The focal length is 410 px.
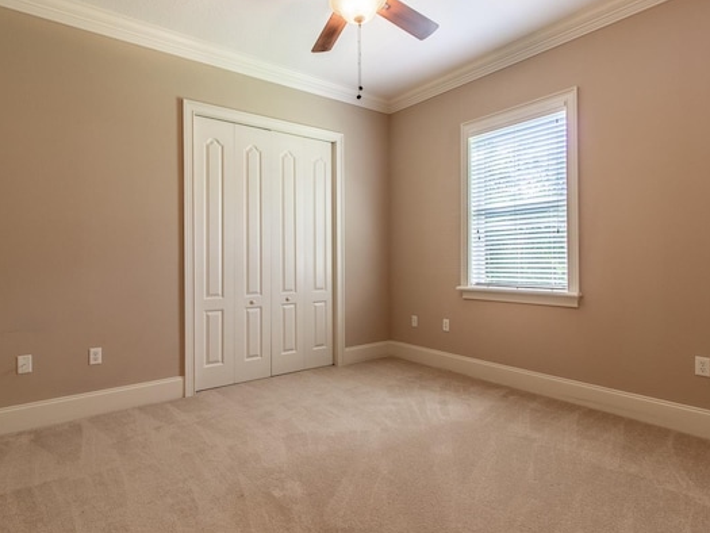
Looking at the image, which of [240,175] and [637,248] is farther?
[240,175]

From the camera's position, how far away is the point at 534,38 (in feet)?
11.5

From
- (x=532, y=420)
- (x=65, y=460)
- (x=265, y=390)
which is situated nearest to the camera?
(x=65, y=460)

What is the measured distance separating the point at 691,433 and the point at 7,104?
4.98m

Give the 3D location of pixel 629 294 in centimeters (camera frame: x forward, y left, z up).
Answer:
(305, -195, -20)

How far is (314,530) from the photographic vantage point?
1.69 metres

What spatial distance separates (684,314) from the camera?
9.23 ft

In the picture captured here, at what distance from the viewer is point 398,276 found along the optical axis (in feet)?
15.9

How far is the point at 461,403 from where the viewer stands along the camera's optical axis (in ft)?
10.8

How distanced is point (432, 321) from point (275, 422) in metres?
2.16

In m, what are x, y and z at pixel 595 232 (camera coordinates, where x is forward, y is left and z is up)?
(3.22, -1.80, 0.26)

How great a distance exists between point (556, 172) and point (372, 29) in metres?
1.87

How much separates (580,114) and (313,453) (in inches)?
124

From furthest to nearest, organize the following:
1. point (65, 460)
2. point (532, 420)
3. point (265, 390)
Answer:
point (265, 390) → point (532, 420) → point (65, 460)

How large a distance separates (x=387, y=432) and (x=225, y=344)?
175cm

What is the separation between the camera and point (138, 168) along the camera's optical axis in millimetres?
3204

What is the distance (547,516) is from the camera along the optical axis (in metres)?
1.84

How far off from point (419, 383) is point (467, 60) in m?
3.02

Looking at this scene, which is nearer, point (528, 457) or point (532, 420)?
point (528, 457)

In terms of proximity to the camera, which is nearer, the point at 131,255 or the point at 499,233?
the point at 131,255

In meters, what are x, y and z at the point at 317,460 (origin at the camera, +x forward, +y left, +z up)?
(2.31, 0.22, -1.10)

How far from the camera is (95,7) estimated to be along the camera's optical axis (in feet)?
9.66

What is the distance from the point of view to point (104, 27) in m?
3.05
